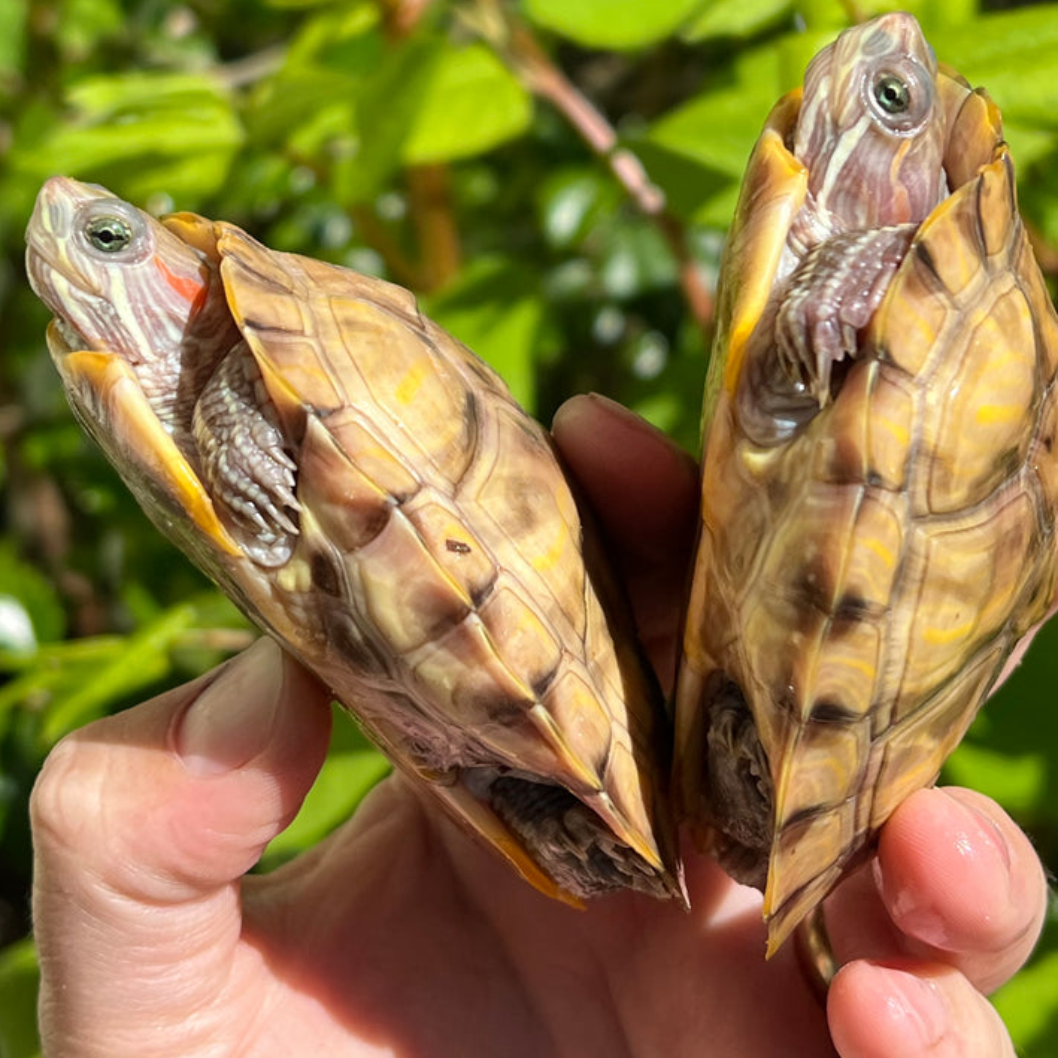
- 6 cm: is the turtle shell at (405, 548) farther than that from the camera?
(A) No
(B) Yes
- B
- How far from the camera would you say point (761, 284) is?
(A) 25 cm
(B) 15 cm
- B
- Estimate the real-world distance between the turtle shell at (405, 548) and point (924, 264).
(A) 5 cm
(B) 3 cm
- A
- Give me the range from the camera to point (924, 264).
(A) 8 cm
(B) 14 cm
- B
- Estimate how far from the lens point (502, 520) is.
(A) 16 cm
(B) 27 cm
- A
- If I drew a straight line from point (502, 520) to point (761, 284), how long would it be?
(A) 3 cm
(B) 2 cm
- A
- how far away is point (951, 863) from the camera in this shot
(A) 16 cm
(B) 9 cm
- A
